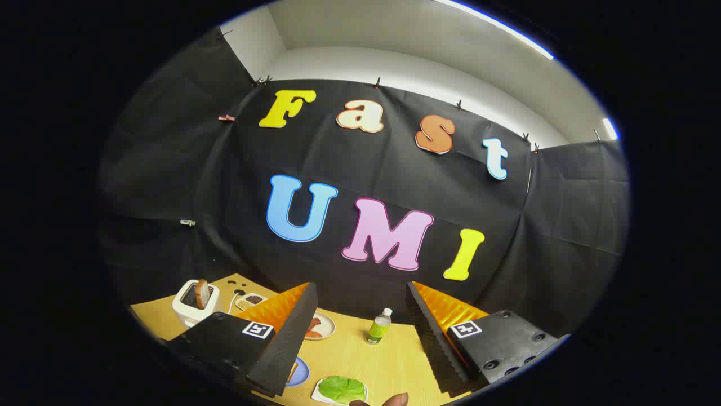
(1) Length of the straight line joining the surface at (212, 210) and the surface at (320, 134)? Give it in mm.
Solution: Roughly 806 millimetres in a straight line.
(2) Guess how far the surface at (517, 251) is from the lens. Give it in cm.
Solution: It's 70.0 centimetres away.
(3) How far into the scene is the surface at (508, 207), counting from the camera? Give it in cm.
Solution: About 73.5 centimetres from the camera.
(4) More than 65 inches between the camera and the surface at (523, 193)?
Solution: No
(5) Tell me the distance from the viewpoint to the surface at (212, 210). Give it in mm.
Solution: The depth is 810 millimetres.
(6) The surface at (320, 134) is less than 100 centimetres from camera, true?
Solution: Yes
